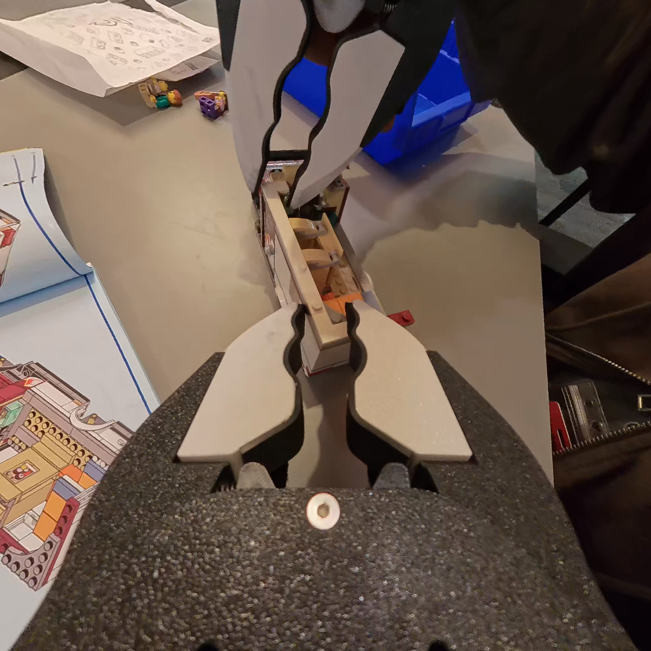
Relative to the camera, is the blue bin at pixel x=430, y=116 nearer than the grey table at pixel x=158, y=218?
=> no
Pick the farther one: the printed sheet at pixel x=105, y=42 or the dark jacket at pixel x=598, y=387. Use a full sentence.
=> Ranking the printed sheet at pixel x=105, y=42 and the dark jacket at pixel x=598, y=387 by depth, the farther comes out as the printed sheet.
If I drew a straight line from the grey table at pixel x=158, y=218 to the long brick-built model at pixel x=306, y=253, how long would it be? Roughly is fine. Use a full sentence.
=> Taking depth into account, the grey table at pixel x=158, y=218 and the long brick-built model at pixel x=306, y=253 are 0.16 m apart.
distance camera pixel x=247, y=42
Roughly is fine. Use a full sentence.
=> Pixel x=247, y=42 has a depth from the camera of 0.12 m.
